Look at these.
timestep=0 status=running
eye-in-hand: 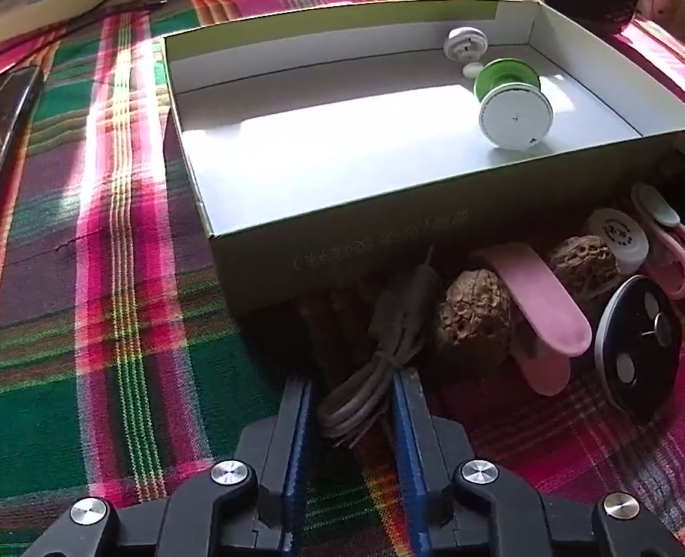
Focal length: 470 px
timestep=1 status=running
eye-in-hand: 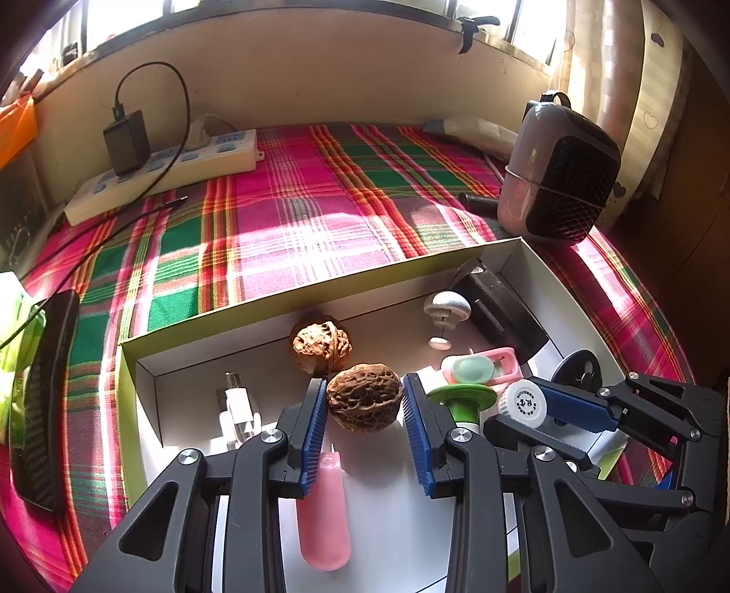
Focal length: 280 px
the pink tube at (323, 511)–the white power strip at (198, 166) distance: 11.8 inches
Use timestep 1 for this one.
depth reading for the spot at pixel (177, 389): 4.6 inches
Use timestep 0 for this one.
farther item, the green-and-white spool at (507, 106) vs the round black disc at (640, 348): the green-and-white spool
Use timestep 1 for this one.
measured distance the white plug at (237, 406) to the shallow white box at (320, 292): 2.5 inches
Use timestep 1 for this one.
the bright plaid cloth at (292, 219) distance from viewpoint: 8.0 inches
